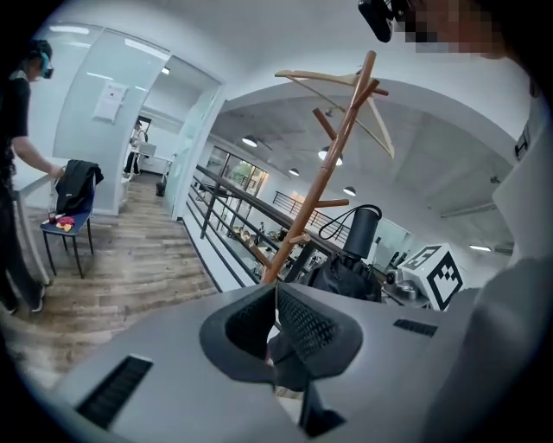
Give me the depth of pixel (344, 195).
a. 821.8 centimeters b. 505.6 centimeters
b
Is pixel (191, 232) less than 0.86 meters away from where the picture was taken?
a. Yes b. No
b
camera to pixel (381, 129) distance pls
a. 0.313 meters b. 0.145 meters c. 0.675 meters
a
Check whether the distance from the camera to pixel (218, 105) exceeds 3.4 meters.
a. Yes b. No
b
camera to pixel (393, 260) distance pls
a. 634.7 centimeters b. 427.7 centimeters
b
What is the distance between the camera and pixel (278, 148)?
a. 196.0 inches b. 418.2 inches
a
